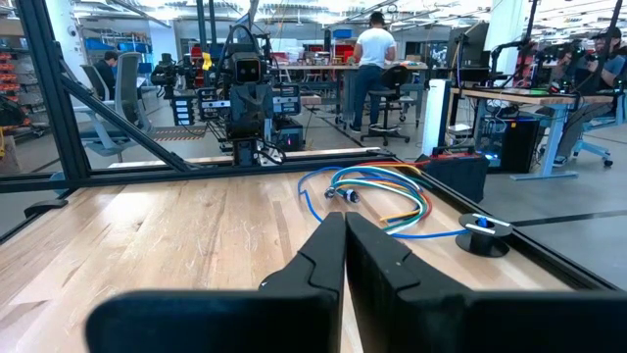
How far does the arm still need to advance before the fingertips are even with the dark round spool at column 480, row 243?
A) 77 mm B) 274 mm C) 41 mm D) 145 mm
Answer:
B) 274 mm
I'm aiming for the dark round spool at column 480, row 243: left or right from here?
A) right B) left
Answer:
A) right
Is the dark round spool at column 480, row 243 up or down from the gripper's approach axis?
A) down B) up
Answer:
A) down
